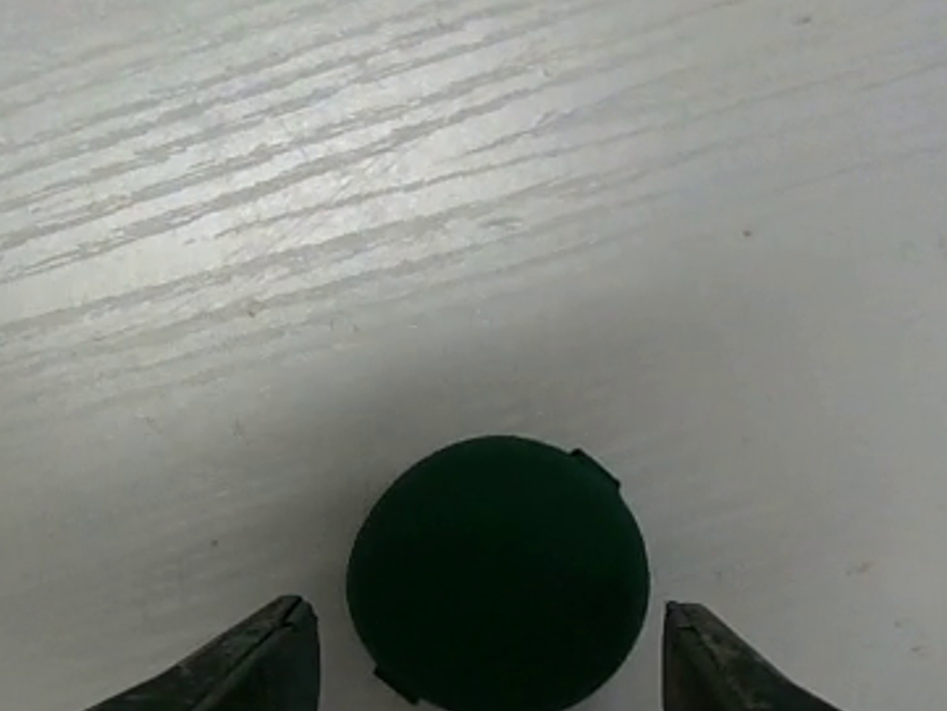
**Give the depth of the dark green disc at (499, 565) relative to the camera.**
~18.1 centimeters

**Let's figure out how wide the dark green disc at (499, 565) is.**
~5.2 centimeters

